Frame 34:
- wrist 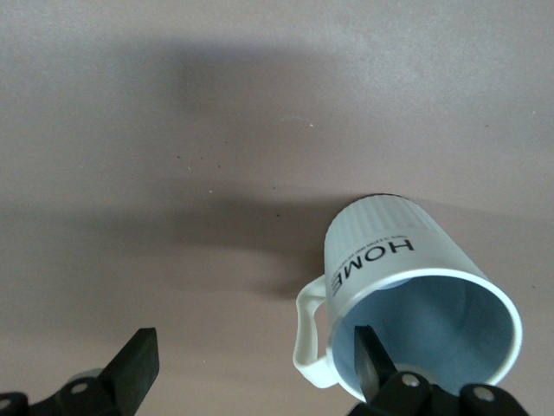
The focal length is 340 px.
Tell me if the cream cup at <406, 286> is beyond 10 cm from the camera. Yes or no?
yes
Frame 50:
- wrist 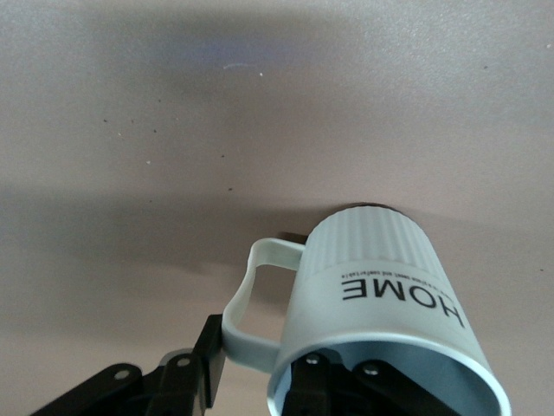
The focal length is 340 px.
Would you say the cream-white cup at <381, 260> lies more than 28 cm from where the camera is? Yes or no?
no
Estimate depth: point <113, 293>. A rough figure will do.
23 cm
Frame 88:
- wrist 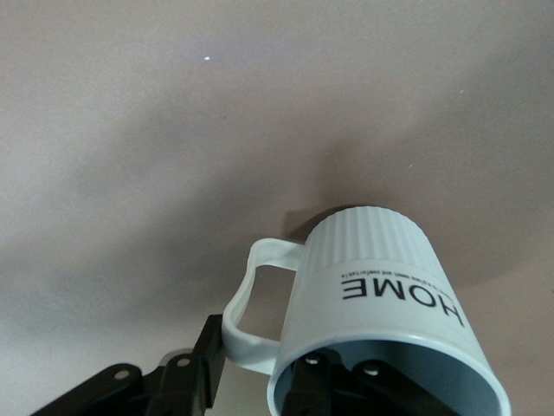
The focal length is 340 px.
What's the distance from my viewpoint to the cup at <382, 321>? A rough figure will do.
11 cm
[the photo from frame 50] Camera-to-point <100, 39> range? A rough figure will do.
16 cm
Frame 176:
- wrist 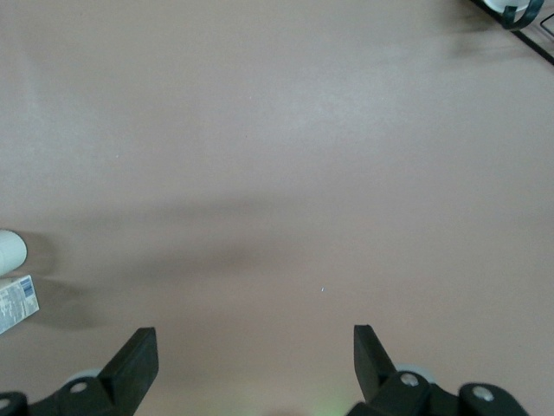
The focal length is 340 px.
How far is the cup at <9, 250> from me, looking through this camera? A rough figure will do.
58 cm
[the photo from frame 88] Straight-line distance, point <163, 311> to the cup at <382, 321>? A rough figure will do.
20 cm
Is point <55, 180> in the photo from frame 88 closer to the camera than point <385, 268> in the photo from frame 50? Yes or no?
no
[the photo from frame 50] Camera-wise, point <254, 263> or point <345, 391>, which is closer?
point <345, 391>
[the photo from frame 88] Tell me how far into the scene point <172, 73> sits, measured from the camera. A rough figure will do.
18 cm
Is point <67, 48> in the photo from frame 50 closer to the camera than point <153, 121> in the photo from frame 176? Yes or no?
yes
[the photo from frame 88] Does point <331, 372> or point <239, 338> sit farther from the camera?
point <239, 338>
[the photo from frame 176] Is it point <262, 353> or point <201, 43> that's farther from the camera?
point <262, 353>
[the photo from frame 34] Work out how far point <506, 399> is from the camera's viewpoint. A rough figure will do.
9 cm
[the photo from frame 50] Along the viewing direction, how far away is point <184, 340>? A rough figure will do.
25 cm
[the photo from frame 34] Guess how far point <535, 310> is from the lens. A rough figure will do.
24 cm
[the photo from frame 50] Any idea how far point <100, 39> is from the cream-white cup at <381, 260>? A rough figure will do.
17 cm
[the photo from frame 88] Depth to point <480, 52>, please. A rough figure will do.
16 cm
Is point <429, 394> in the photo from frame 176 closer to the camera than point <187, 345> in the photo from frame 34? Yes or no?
yes
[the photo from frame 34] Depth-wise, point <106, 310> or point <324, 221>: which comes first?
point <324, 221>
